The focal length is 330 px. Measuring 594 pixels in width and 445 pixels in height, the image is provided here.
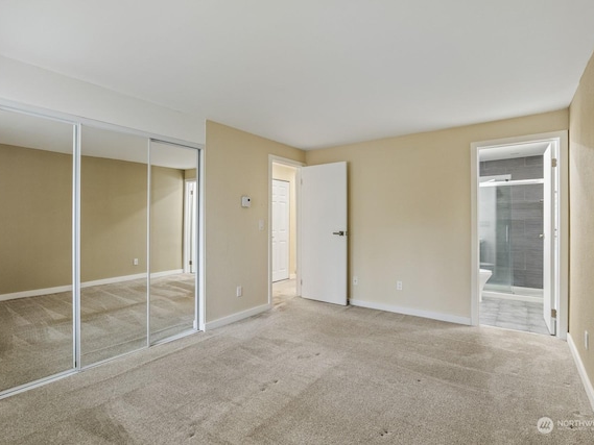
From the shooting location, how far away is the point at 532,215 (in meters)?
5.51

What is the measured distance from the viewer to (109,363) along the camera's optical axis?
283 cm

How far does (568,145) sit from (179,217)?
4.17 m

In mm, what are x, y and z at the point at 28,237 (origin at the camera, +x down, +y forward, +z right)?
(118, 2535, -2159)

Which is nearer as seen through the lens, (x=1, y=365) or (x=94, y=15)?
(x=94, y=15)

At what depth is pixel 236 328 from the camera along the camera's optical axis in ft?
12.4

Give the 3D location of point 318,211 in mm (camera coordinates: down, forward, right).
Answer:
(-179, 5122, 337)

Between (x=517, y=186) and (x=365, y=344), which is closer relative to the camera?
(x=365, y=344)

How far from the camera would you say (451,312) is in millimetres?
4147

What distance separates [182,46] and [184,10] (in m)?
0.39

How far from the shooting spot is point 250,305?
4.30 metres

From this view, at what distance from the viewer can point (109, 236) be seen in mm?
2943

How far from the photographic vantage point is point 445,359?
9.88ft

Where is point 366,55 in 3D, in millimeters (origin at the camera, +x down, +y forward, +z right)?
(-1175, 2310, 489)

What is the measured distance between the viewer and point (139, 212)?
10.5ft

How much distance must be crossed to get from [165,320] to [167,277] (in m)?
0.47

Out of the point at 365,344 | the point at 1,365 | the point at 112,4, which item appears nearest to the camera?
the point at 112,4

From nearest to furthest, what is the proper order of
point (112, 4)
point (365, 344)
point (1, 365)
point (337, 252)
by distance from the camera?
1. point (112, 4)
2. point (1, 365)
3. point (365, 344)
4. point (337, 252)

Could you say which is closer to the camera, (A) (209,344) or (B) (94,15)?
(B) (94,15)

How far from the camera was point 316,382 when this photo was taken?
8.32ft

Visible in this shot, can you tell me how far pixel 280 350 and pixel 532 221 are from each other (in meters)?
4.86

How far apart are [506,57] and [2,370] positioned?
4.49 meters

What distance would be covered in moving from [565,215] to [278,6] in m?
3.48
